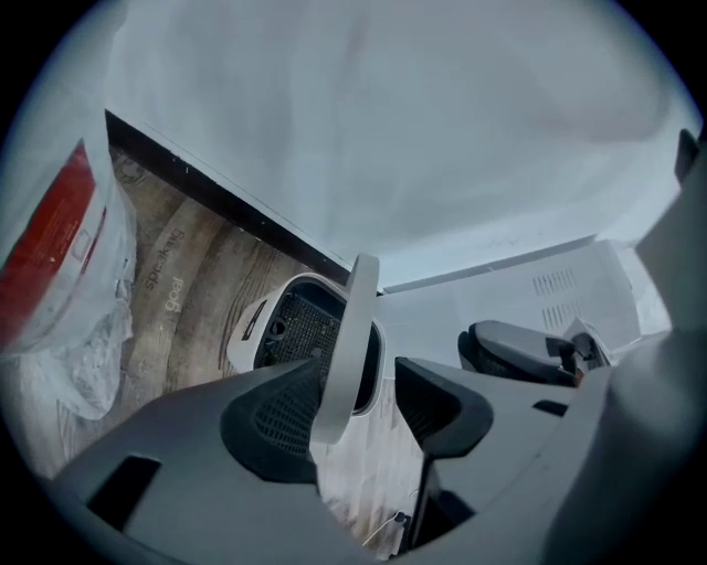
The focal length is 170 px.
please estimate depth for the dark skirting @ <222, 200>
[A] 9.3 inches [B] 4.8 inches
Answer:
A
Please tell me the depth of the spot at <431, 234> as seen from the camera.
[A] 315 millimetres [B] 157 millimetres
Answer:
A
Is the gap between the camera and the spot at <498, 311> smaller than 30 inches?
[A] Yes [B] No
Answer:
A
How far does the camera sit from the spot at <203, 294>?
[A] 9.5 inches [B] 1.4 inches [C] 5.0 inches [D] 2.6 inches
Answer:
A
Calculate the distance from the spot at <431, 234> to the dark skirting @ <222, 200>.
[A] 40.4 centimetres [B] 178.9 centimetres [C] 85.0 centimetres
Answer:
A
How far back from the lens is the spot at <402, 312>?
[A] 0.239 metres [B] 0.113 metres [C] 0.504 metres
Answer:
C
